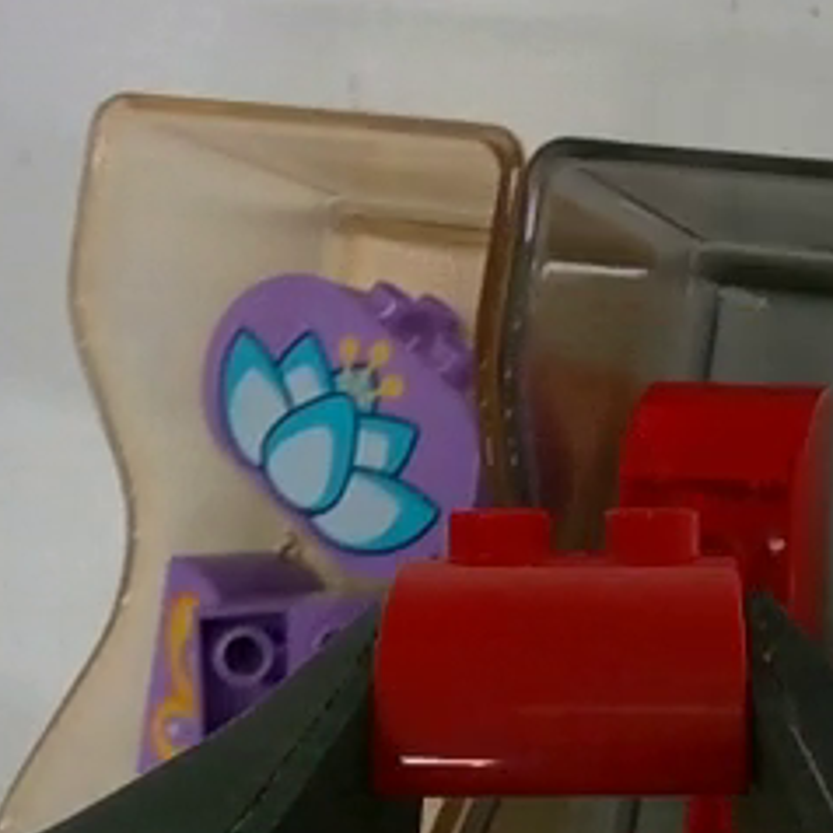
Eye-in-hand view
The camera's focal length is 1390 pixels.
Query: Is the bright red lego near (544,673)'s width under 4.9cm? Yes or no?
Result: Yes.
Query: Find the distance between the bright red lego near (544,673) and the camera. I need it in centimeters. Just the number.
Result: 11.9
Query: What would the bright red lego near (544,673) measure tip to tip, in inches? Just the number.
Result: 1.3
